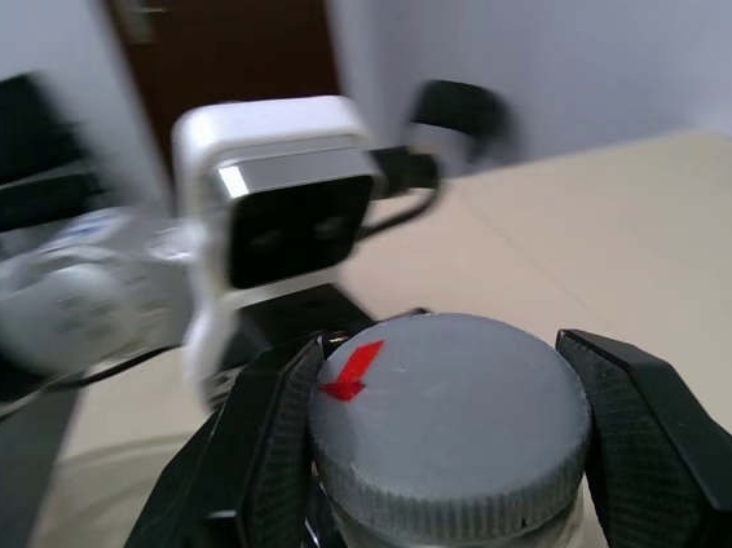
How wide must the gripper open to fit around the grey lid?
Answer: 43 mm
camera to the grey lid distance pls
Answer: 75 mm
